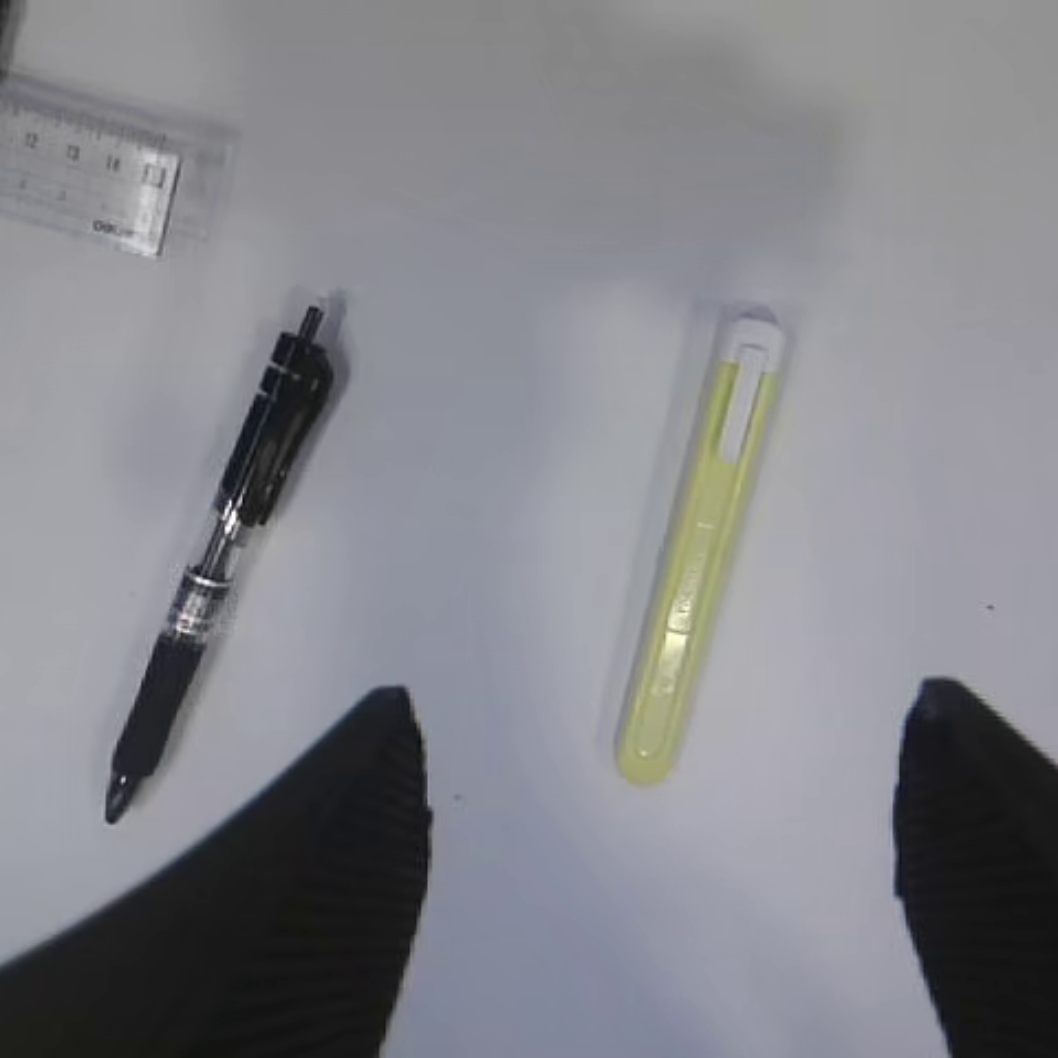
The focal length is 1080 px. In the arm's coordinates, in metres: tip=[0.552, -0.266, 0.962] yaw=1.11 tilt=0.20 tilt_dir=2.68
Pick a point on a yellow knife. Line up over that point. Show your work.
Yellow knife: at (704, 541)
Spot straight below the gripper: (641, 439)
Offset right in the image ≈ 0.016 m
Offset up in the image ≈ -0.025 m
Image right, in the arm's axes = (cos(yaw), sin(yaw)) = (cos(1.11), sin(1.11)) = (0.445, 0.896)
Image up, in the arm's axes = (-sin(yaw), cos(yaw)) = (-0.896, 0.445)
Move = offset right × image right + offset up × image up = 0.016 × (0.445, 0.896) + (-0.025) × (-0.896, 0.445) = (0.030, 0.003) m
Target = tip + move = (0.552, -0.266) + (0.030, 0.003) = (0.582, -0.263) m
Distance to move = √(0.030² + 0.003²) = 0.030 m
Already lined up (within 0.02 m)? 0.030 ≥ 0.02, so no
